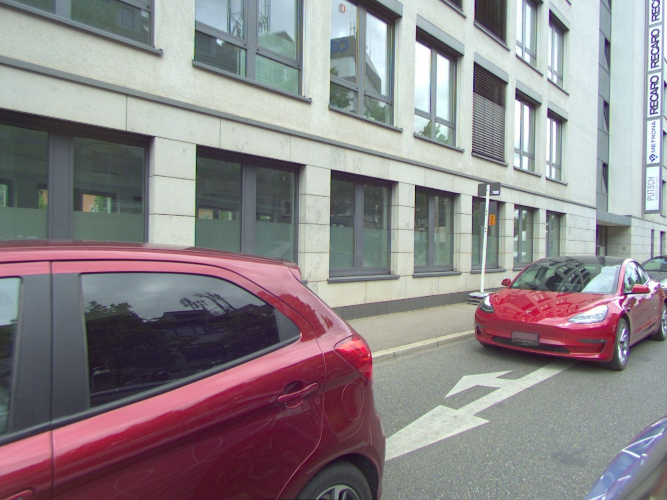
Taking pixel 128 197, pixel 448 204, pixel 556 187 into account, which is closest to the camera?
pixel 128 197

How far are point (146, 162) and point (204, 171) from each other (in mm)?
3824

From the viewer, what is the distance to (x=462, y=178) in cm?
1104

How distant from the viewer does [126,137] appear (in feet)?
17.3

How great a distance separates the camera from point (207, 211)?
6.15m

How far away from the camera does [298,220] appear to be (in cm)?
733

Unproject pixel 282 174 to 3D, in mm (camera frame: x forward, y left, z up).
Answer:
(9618, 1198, 1704)

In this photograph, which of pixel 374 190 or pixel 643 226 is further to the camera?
pixel 643 226

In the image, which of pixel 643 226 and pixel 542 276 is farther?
pixel 643 226

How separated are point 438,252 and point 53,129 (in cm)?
861

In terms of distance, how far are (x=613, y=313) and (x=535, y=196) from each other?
9838mm

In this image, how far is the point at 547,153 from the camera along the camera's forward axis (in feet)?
49.4

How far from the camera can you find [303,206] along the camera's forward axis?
7340 millimetres

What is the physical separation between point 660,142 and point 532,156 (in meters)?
16.4

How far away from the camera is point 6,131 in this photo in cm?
577

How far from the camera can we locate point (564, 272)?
7758 mm

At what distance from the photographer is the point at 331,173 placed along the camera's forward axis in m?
7.95

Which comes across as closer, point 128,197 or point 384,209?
point 128,197

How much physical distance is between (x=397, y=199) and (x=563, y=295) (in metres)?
4.00

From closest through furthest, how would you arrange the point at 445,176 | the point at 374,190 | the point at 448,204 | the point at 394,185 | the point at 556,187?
the point at 394,185 → the point at 445,176 → the point at 448,204 → the point at 374,190 → the point at 556,187

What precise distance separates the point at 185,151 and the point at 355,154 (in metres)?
3.55

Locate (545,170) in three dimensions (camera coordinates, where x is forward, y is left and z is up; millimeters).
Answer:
(14956, -7317, 2674)

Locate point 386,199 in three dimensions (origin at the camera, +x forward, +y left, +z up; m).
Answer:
(9.45, -1.19, 1.10)
